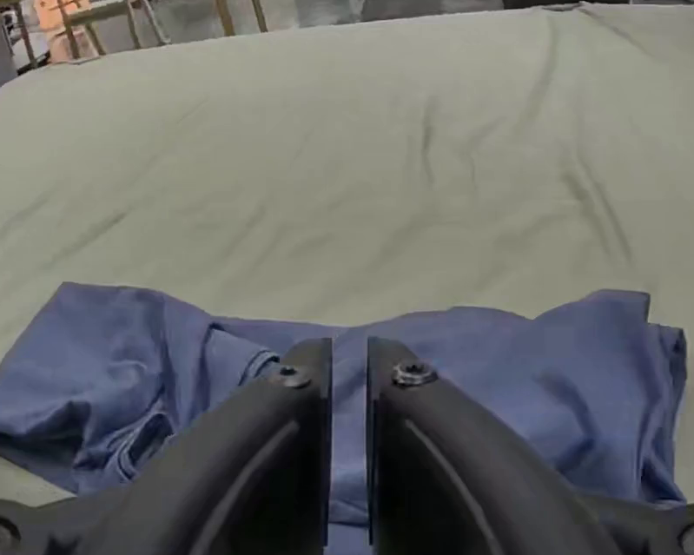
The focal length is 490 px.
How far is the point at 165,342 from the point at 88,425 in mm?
77

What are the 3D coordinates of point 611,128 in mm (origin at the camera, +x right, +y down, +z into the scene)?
(298, -152, 483)

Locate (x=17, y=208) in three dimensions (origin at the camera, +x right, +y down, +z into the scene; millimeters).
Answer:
(-422, -63, 542)

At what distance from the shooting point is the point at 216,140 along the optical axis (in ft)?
2.013

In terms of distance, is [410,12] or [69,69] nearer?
[69,69]

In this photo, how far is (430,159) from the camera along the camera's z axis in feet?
1.632

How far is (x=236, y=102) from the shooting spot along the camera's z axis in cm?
71.4

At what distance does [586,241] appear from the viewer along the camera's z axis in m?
0.364

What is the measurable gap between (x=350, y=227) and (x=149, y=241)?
0.632 ft

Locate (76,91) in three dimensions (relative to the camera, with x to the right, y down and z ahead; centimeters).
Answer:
(-61.2, -38.1, 94.0)

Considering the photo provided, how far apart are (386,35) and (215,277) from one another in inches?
29.04

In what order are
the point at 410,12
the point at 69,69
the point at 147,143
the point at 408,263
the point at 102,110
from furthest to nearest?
the point at 410,12 > the point at 69,69 > the point at 102,110 > the point at 147,143 > the point at 408,263

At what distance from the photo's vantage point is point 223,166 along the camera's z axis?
551 millimetres

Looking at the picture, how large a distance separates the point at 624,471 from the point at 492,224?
0.243 metres

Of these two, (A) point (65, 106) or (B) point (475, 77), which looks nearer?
(B) point (475, 77)

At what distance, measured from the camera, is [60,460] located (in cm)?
26.1

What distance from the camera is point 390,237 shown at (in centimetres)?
41.0

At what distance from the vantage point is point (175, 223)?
469 mm

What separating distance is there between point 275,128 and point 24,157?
1.434 feet

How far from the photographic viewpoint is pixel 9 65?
2363 millimetres

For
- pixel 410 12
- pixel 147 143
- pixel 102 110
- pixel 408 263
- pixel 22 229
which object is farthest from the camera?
pixel 410 12

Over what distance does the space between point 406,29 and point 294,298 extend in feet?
2.536

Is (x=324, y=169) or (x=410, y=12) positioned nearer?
(x=324, y=169)
